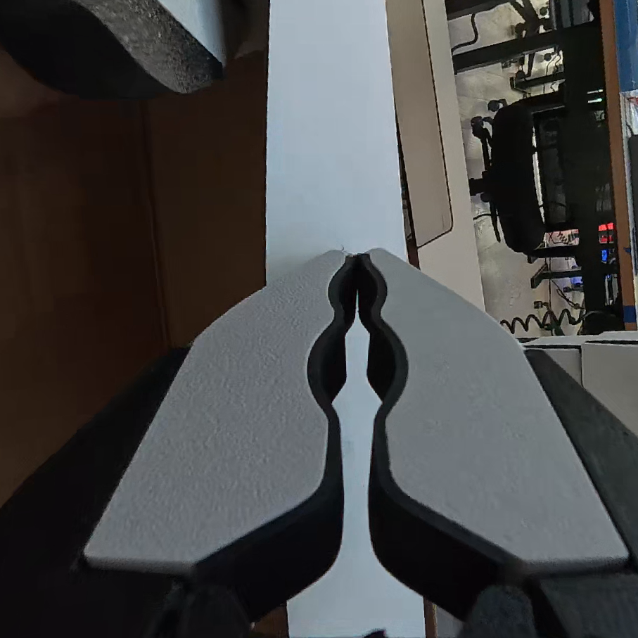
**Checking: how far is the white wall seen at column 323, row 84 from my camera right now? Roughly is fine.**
about 0.13 meters

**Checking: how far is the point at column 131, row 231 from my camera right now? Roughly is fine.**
about 0.21 meters

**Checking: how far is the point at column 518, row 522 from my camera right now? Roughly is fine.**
about 0.07 meters

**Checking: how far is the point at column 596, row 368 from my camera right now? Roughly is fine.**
about 0.41 meters

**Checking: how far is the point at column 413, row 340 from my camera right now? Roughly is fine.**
about 0.10 meters

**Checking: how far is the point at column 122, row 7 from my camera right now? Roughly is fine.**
about 0.08 meters

